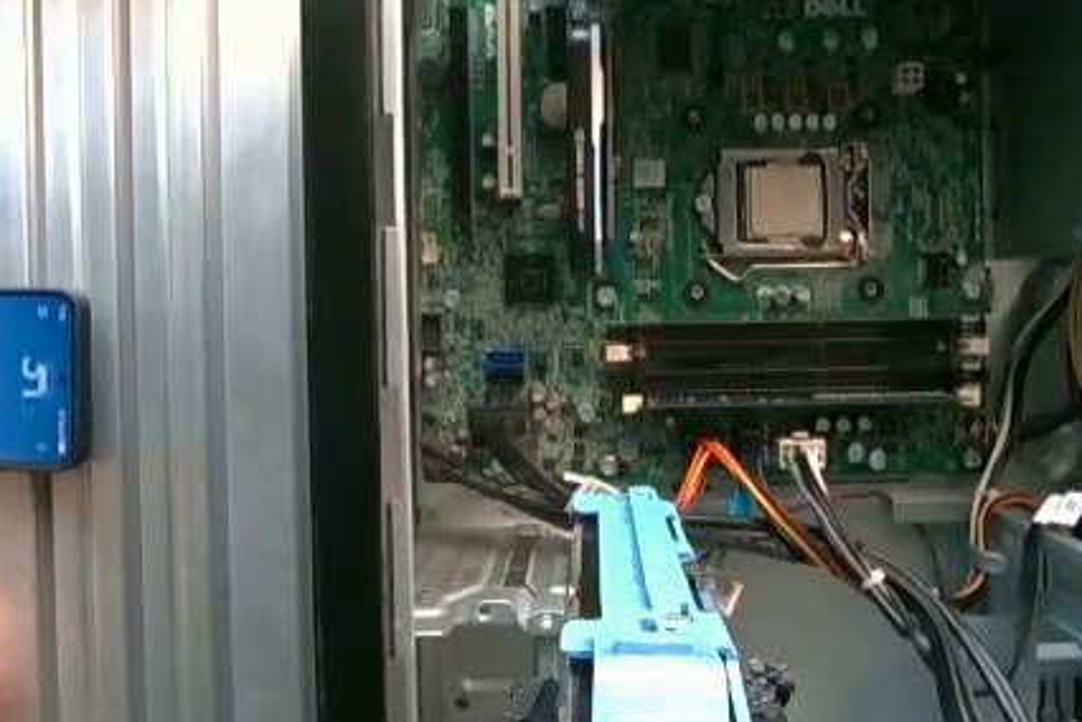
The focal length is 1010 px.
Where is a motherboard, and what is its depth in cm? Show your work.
Pixel: (699, 161)
Edge pixels: (420, 203), (983, 195)
Size in pixels = sqrt((983 - 420)^2 + (203 - 195)^2) = 563 px
Actual size ≈ 24.2 cm
Distance = focal length * actual size / size in pixels = 1010 * 24.2 / 563 = 43.4 cm
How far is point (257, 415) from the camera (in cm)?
44.6
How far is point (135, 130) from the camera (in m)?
0.444
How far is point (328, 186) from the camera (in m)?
0.273
